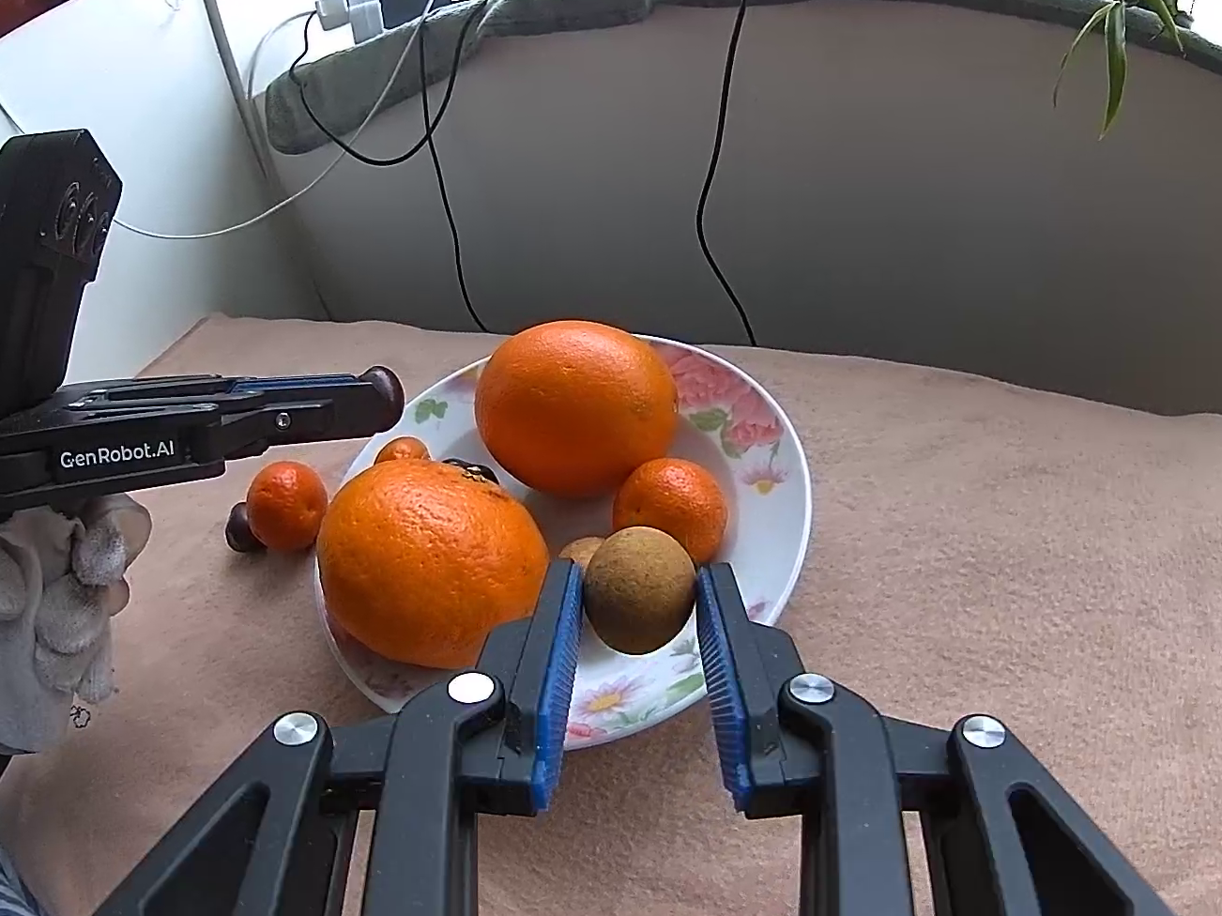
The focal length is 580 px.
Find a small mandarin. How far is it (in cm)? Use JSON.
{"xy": [670, 501], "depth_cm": 17.6}
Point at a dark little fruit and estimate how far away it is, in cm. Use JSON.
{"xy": [239, 532], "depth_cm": 22.9}
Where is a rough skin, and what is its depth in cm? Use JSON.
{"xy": [639, 588], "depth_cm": 11.4}
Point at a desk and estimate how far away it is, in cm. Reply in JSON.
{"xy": [1004, 542], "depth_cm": 18.0}
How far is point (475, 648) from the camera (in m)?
0.15
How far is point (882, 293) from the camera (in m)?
0.37
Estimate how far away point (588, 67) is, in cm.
33.1
